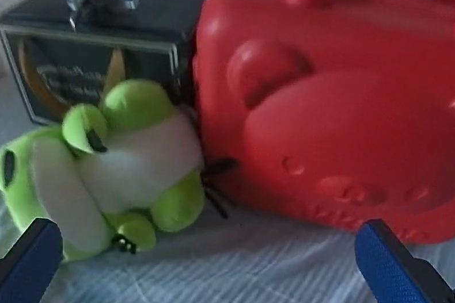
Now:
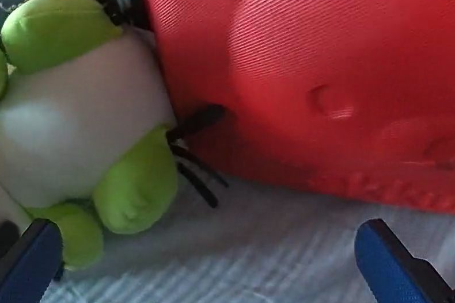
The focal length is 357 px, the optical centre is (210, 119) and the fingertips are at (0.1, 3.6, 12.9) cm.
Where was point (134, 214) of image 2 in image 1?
[178, 218]
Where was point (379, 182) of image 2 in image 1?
[327, 211]
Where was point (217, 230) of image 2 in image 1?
[223, 236]
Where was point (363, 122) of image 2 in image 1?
[313, 175]
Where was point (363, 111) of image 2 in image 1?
[312, 170]
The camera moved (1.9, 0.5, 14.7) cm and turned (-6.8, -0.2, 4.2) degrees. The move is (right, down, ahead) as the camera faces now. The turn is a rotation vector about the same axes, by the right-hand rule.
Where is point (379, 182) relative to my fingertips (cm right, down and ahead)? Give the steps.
Same point in image 1: (327, 211)
Lens distortion: too large to triangulate
Estimated depth ≈ 20.2 cm
Right of the camera ≈ 10.5 cm
Down from the camera ≈ 3.9 cm
Offset = (right, down, depth) − fingertips = (10.5, 3.9, 20.2) − (0.1, 3.6, 12.9) = (10.4, 0.3, 7.3) cm
Would the fingertips close on that exact spot? no
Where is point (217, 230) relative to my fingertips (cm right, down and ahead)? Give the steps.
Same point in image 1: (223, 236)
Lens distortion: too large to triangulate
Estimated depth ≈ 23.7 cm
Right of the camera ≈ 0.5 cm
Down from the camera ≈ 7.7 cm
Offset = (right, down, depth) − fingertips = (0.5, 7.7, 23.7) − (0.1, 3.6, 12.9) = (0.4, 4.1, 10.8) cm
Would the fingertips close on that exact spot? no
